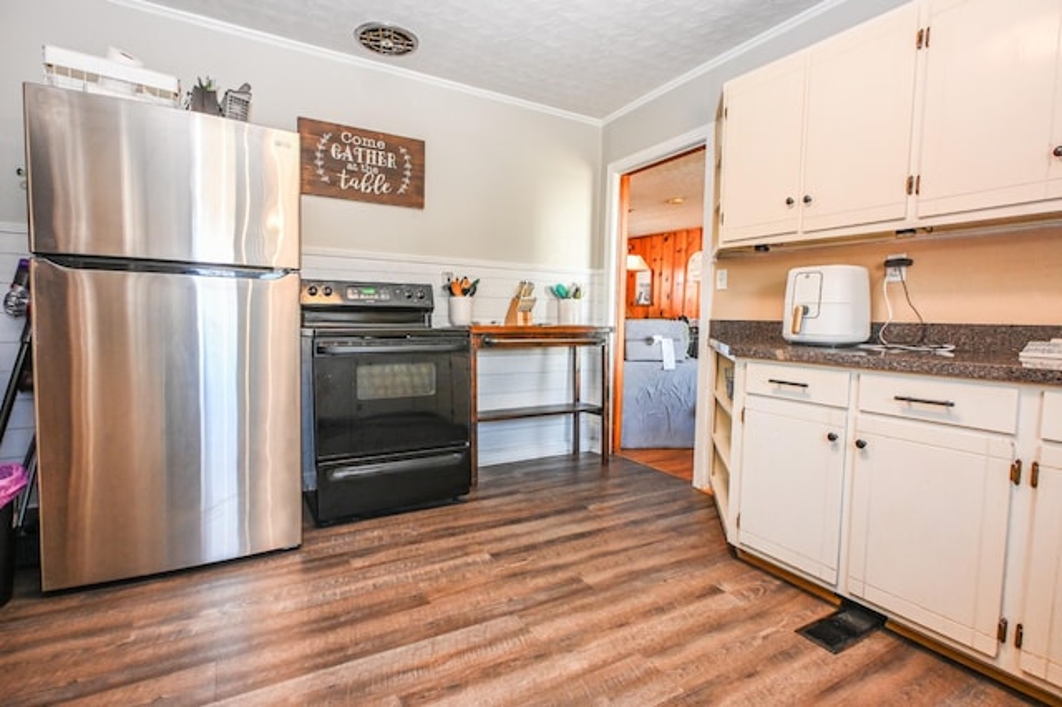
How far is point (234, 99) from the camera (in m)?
2.154
